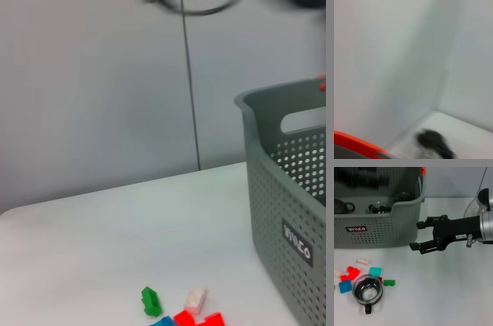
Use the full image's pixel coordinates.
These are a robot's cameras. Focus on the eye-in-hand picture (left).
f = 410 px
Edge to edge, how wide is the white block near <196, 296>? Somewhere near 0.02 metres.
Between the white block near <196, 296> and the bin near <308, 225>, what's closest to the camera? Looks like the bin.
How big is the white block near <196, 296> along its longest side? Around 0.03 metres, longest side.
